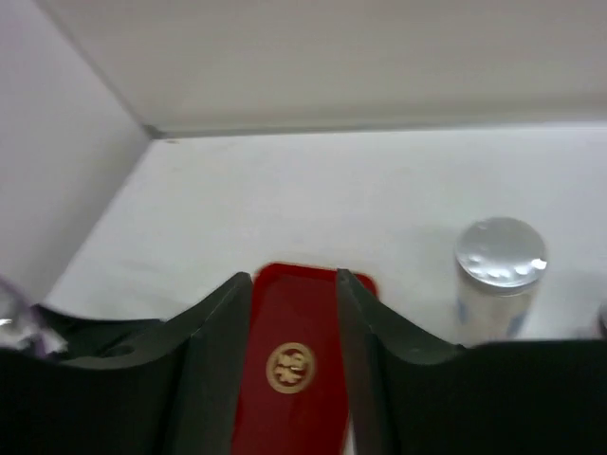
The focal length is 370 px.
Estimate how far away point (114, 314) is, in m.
0.556
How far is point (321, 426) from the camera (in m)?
0.372
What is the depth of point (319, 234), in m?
0.509
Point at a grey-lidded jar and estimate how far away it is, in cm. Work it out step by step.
Location: (500, 251)
Edge pixels: (458, 282), (540, 278)
Apparent size = √((540 − 458)² + (282 − 278)²) = 82 px
Physical size ≈ 5.5 cm
Distance from the camera = focal length × physical size / apparent size = 370 × 5.5 / 82 = 24.8 cm
